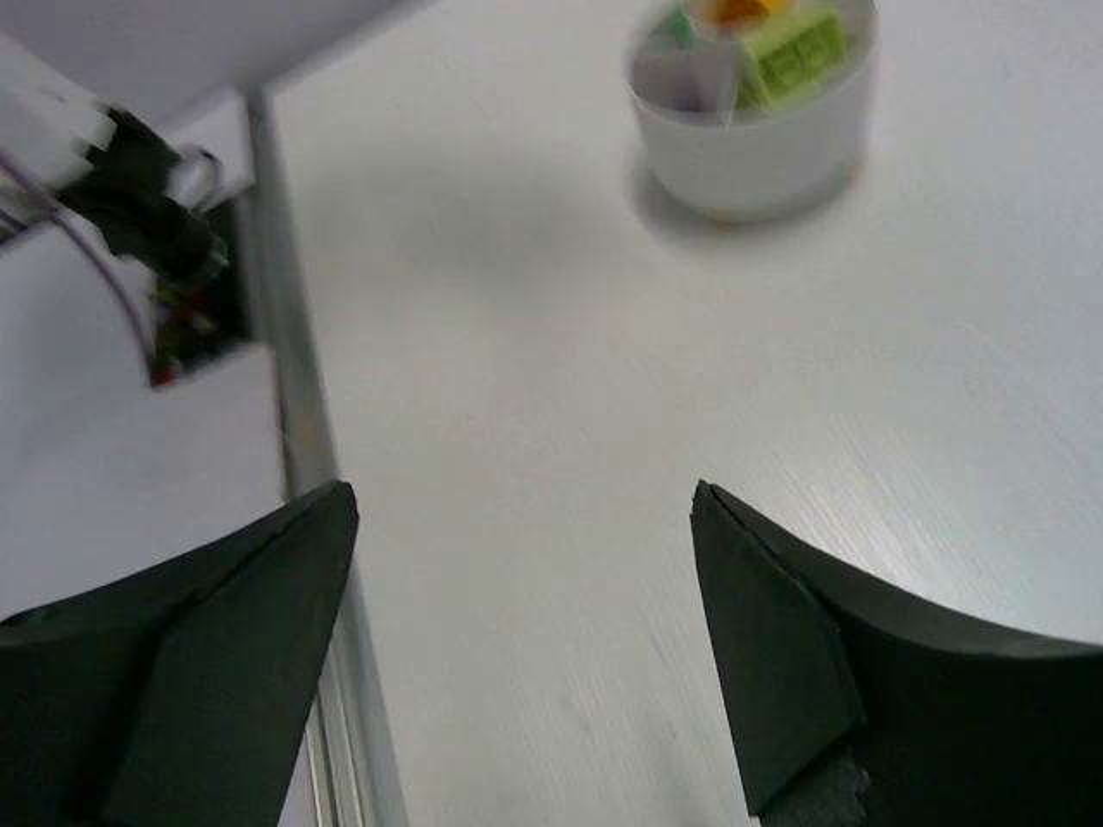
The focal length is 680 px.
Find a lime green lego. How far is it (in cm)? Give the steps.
Position in the image: (798, 47)
Edges: (749, 71), (843, 37)
Apparent size = √((843 − 749)² + (71 − 37)²) = 100 px
True size ≈ 5.3 cm
Distance = focal length × true size ÷ apparent size = 680 × 5.3 ÷ 100 = 36.0 cm
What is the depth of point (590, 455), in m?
0.42
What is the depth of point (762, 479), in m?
0.38
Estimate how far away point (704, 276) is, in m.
0.46
